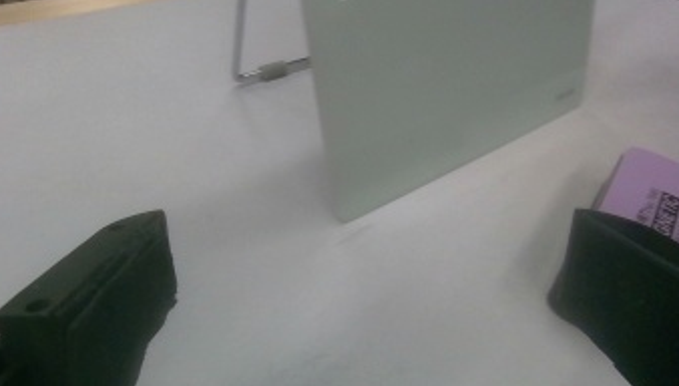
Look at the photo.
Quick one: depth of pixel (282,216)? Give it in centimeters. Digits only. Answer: 21.3
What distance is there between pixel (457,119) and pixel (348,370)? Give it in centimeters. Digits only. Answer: 14.5
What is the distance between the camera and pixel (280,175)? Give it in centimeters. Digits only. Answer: 23.2
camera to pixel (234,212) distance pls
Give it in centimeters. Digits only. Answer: 21.1
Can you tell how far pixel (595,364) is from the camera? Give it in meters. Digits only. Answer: 0.175
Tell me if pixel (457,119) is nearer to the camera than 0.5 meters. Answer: Yes.
